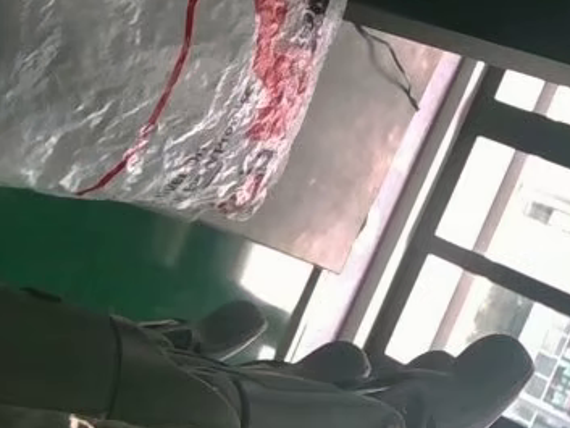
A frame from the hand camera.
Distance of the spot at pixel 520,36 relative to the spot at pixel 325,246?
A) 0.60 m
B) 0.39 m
B) 0.39 m
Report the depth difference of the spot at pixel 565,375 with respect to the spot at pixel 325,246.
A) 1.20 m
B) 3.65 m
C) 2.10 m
C) 2.10 m
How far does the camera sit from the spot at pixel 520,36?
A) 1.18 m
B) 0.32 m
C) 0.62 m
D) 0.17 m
B) 0.32 m
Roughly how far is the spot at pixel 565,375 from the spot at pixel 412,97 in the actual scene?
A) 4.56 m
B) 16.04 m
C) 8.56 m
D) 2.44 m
D) 2.44 m
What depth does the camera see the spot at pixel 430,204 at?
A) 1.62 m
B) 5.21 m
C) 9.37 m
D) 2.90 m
D) 2.90 m
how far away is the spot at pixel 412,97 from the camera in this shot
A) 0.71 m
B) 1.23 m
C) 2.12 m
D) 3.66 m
A) 0.71 m
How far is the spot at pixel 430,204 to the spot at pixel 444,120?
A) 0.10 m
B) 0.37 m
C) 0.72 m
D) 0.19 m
B) 0.37 m
